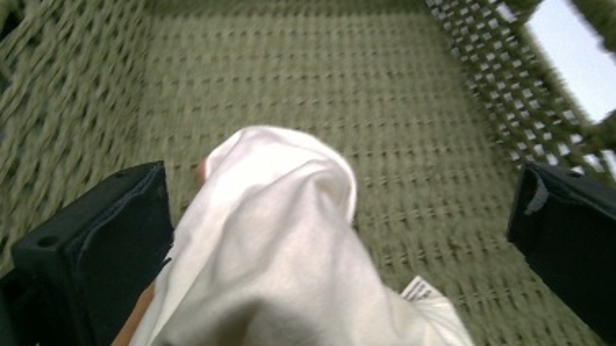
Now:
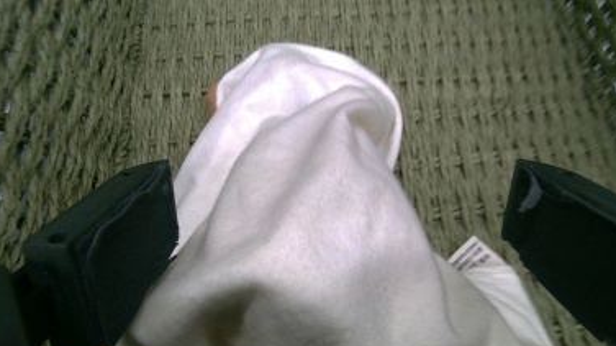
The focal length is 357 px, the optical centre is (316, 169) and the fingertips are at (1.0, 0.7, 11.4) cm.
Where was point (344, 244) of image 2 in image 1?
[317, 273]
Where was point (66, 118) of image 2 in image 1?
[84, 187]
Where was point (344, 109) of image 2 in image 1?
[312, 177]
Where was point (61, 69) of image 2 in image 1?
[85, 150]
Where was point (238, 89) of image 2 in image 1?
[224, 163]
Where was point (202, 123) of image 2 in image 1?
[192, 191]
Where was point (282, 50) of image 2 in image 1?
[259, 131]
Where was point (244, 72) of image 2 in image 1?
[229, 150]
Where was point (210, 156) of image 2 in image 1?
[202, 218]
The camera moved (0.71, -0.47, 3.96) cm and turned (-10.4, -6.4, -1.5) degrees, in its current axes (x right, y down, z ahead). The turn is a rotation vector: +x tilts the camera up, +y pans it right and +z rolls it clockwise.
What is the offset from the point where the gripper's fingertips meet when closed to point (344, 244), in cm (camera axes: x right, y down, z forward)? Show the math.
Match in image 1: (317, 273)
Lens distortion: small
Corrected for the turn = (317, 273) rotated by (10.4, 6.4, 1.5) degrees = (355, 206)
Shift in y = 206 - 244 = -38 px
Pixels from centre = 206 - 169 = 37 px
Depth = (focal length * move down - pixels from centre * move ahead) / shift = (357 * (-0.47) - 37 * 3.96) / (-38) = (-167.79 - 146.52) / (-38) = -314.31 / (-38) = 8.3 cm
Right of the camera = (x - centre x) * depth / focal length = (344 - 316) * 8.3 / 357 = 0.7 cm
Down from the camera = (y - centre y) * depth / focal length = (244 - 169) * 8.3 / 357 = 1.7 cm
Offset = (right, down, depth) - fingertips = (0.7, 1.7, 8.3) - (1.0, 0.7, 11.4) = (-0.3, 1.0, -3.1) cm
Between the fingers? maybe
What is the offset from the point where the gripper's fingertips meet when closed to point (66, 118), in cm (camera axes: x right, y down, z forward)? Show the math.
Match in image 1: (84, 187)
Lens distortion: small
Corrected for the turn = (84, 187) rotated by (10.4, 6.4, 1.5) degrees = (136, 117)
Shift in x = 136 - 66 = 70 px
Pixels from centre = 136 - 316 = -180 px
Depth = (focal length * move right - pixels from centre * move ahead) / shift = (357 * 0.71 - (-180) * 3.96) / 70 = (253.47 - (-712.8)) / 70 = 966.27 / 70 = 13.8 cm
Right of the camera = (x - centre x) * depth / focal length = (66 - 316) * 13.8 / 357 = -9.7 cm
Down from the camera = (y - centre y) * depth / focal length = (118 - 169) * 13.8 / 357 = -2.0 cm
Offset = (right, down, depth) - fingertips = (-9.7, -2.0, 13.8) - (1.0, 0.7, 11.4) = (-10.7, -2.7, 2.4) cm
Between the fingers? no
